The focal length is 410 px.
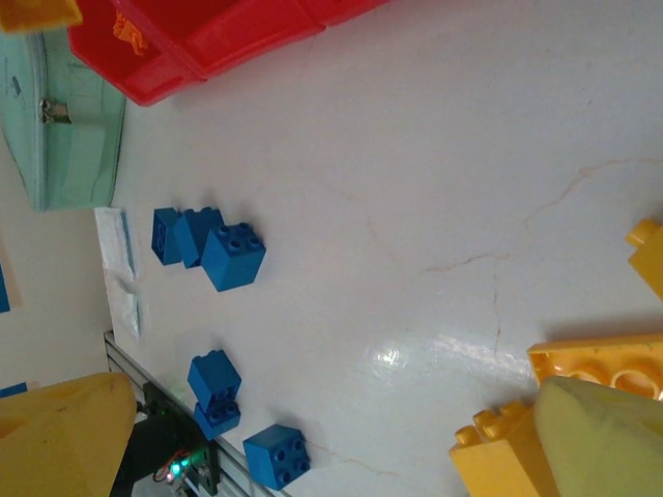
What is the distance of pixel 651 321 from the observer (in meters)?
0.140

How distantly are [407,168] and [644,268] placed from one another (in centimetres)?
10.8

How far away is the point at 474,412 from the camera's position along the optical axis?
0.197 metres

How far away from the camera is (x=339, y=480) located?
0.288 meters

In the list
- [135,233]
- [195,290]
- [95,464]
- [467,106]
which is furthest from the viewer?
[135,233]

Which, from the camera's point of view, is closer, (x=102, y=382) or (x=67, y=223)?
(x=102, y=382)

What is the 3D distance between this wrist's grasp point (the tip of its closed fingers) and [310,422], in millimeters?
231

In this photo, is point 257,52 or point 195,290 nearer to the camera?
point 257,52

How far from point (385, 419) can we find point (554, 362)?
0.116m

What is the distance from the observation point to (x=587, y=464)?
0.077 m

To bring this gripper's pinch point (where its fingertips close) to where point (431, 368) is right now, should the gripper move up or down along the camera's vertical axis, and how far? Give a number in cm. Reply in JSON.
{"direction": "down", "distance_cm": 2.9}

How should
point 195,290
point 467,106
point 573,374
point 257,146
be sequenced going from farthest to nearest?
point 195,290 → point 257,146 → point 467,106 → point 573,374

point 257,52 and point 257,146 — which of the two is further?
point 257,146

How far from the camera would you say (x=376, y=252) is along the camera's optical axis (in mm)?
226

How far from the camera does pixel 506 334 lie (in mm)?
179

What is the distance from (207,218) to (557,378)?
0.297 metres

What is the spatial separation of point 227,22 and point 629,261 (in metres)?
0.216

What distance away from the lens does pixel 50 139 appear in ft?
1.457

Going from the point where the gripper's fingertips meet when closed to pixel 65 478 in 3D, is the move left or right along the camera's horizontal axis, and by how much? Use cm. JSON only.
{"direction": "left", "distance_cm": 4.9}

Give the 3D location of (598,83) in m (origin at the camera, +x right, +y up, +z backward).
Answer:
(0.093, 0.057, -0.139)

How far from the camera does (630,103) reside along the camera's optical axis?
0.439ft

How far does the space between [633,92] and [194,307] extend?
0.391 meters

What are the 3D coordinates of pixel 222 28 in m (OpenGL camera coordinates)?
(-0.059, 0.122, -0.224)

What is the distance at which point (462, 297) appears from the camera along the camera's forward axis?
19.2cm

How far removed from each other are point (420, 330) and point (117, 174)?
0.478m

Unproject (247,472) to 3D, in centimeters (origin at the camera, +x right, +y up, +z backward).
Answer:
(-8.2, -22.3, -40.2)

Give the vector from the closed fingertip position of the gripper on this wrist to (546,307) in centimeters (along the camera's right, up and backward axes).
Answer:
(8.7, 1.0, -7.1)
